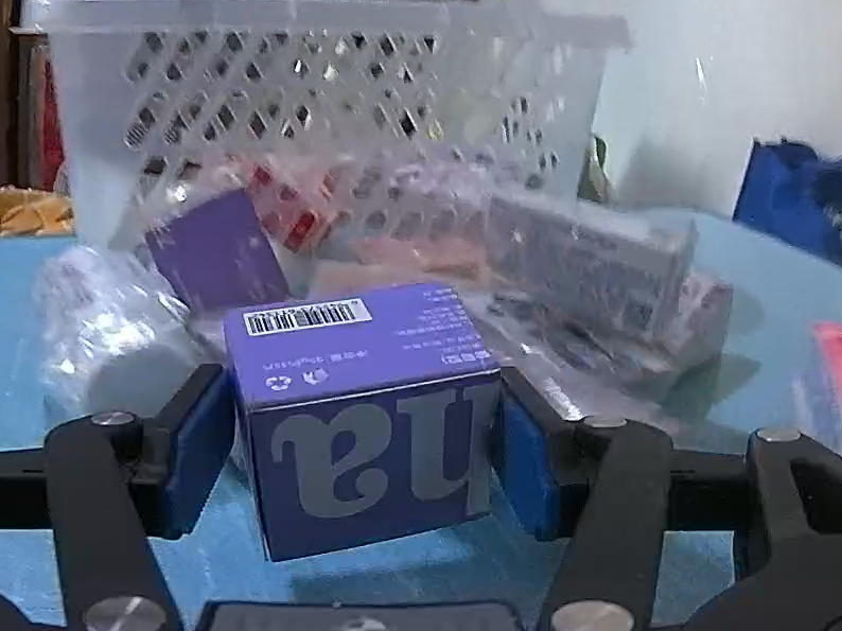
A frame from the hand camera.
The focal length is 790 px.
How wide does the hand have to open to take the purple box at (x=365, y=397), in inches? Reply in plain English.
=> The real width of the purple box at (x=365, y=397) is roughly 2 inches.
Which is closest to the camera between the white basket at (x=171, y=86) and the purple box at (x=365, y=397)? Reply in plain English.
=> Weighing the white basket at (x=171, y=86) against the purple box at (x=365, y=397) for camera distance, the nearer is the purple box.
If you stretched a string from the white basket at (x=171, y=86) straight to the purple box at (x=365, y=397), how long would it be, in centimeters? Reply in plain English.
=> Straight-line distance, the white basket at (x=171, y=86) to the purple box at (x=365, y=397): 21 centimeters.
